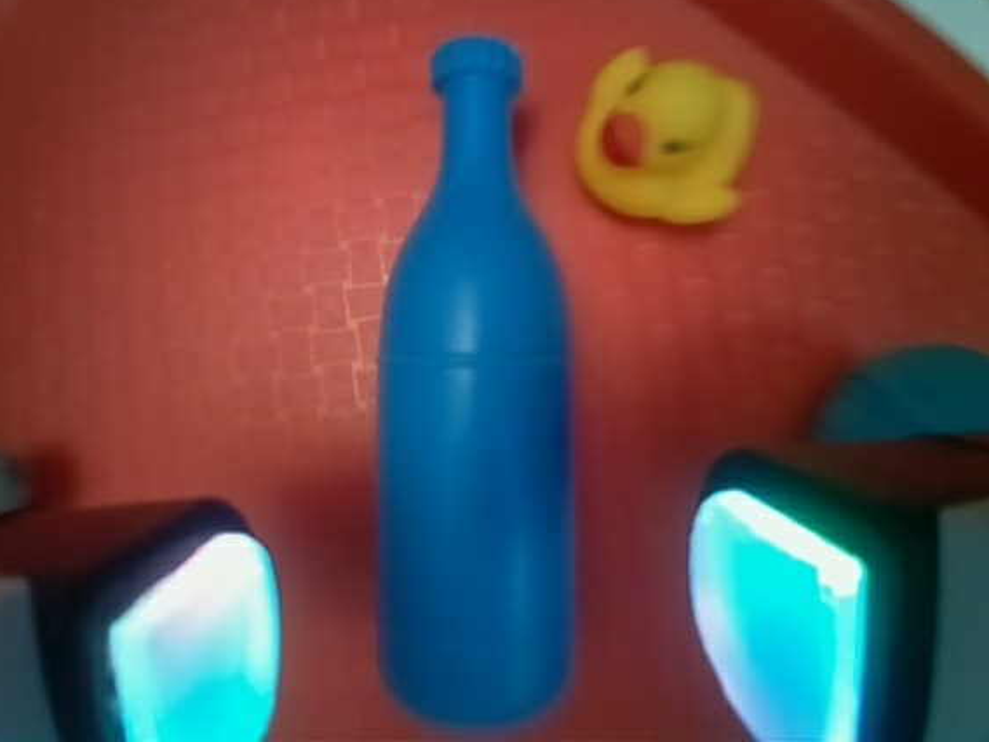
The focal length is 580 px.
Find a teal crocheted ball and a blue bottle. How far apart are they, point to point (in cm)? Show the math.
Teal crocheted ball: pixel (937, 396), depth ≈ 9.1 cm
Blue bottle: pixel (476, 431), depth ≈ 8.7 cm
Offset across the image ≈ 7.7 cm
Depth offset = 9.1 − 8.7 = 0.4 cm
Distance = √(offset across the image² + depth offset²) = √(7.7² + 0.4²) = 7.7 cm
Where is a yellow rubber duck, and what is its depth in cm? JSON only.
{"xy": [667, 134], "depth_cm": 9.1}
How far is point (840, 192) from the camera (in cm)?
11.7
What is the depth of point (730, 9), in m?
0.12
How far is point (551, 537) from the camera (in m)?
0.09
